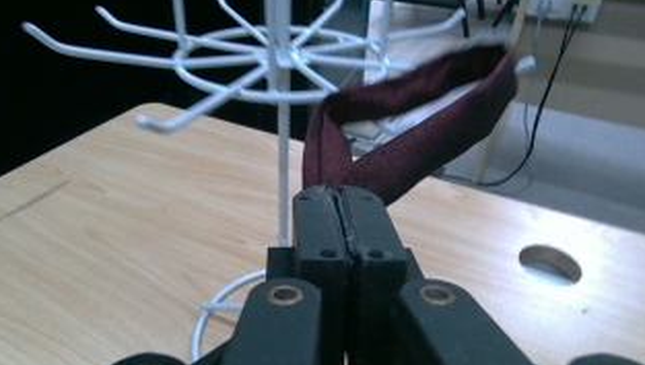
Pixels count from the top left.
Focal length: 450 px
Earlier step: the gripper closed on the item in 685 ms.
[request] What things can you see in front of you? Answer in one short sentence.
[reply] I can see a white wire rack with hooks, a dark red fabric loop, a wooden table with a hole in it, and a black cable.
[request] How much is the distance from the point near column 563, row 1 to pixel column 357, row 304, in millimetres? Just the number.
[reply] 1430
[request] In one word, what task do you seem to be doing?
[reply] Hanging
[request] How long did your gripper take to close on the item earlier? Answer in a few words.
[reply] 685 ms
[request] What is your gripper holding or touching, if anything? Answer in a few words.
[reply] A dark red fabric strap
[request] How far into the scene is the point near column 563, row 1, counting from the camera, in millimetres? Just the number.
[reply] 1254
